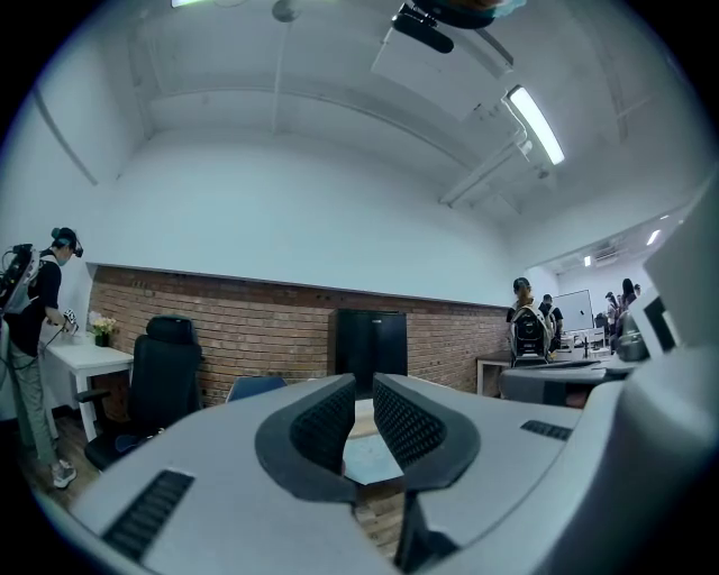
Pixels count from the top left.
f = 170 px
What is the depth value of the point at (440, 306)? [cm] 179.5 cm.
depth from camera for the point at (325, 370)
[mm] 1210 mm.
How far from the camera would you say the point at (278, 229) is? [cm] 118.0 cm.
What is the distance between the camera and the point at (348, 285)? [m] 1.304 m.
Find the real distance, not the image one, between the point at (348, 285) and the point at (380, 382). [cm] 121.2 cm.
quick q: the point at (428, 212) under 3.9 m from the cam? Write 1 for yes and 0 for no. 1
